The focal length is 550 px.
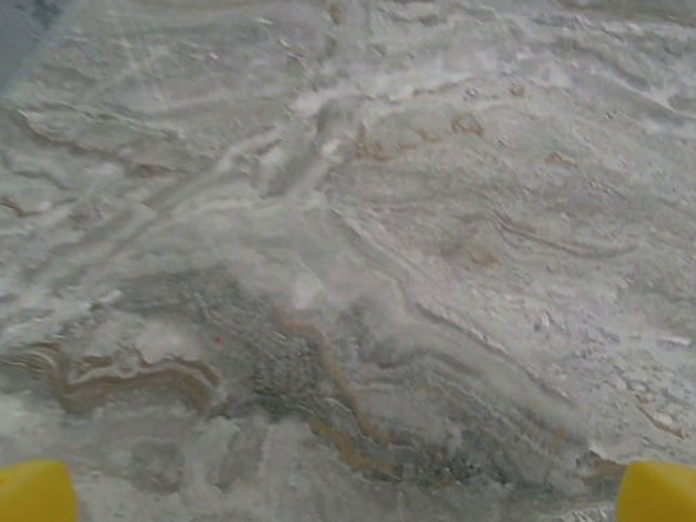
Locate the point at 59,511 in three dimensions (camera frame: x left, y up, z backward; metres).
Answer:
(0.048, -0.042, -0.088)

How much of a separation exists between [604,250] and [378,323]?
0.088m

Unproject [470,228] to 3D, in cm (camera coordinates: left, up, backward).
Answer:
(-4.7, 1.2, -21.2)

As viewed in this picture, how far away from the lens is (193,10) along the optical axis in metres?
0.322

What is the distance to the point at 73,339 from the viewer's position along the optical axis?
0.629ft

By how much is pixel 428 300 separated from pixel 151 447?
4.08 inches

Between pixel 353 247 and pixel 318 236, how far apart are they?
0.049 feet

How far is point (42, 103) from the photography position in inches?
10.91

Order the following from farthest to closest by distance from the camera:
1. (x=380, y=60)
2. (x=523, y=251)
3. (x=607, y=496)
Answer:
(x=380, y=60) → (x=523, y=251) → (x=607, y=496)

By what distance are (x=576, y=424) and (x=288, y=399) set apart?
0.089 metres

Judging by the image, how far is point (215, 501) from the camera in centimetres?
15.6

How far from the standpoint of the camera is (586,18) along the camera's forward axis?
0.291 meters

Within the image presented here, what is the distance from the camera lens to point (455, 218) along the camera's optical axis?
215 millimetres

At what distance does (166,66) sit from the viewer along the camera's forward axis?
0.290m

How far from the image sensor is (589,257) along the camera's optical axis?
0.201 m

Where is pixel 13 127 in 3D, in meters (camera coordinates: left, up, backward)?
(0.165, 0.066, -0.268)

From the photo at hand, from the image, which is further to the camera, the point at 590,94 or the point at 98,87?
the point at 98,87

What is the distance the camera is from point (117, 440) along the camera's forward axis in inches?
6.63

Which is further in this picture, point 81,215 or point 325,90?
point 325,90

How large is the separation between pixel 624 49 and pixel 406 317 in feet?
0.616

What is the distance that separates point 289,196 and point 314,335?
67mm

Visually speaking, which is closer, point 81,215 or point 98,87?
point 81,215

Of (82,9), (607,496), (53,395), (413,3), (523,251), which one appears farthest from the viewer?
(82,9)
